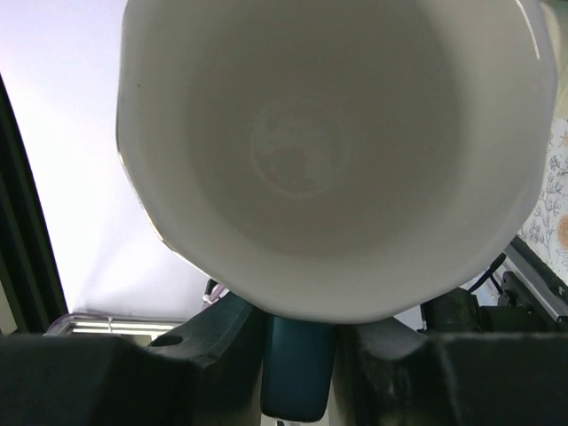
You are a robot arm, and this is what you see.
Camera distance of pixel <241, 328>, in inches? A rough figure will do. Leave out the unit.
3
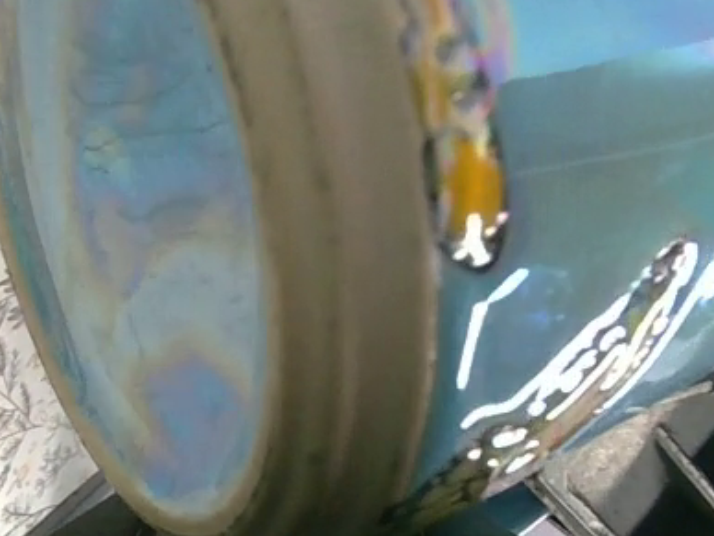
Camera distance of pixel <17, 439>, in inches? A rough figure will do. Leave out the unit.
15
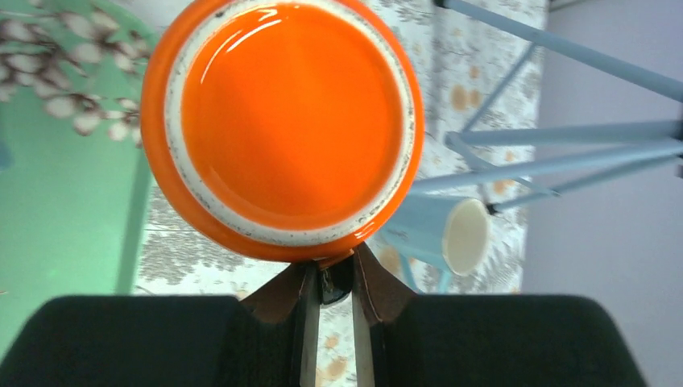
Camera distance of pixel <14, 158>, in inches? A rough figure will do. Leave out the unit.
9
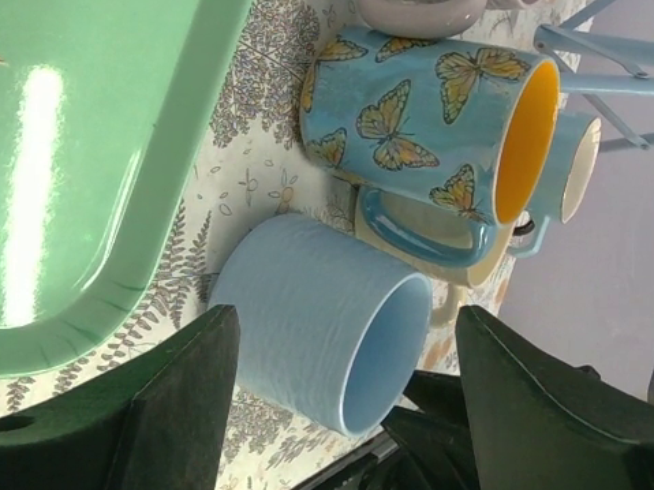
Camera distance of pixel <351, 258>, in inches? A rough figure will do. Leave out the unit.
12
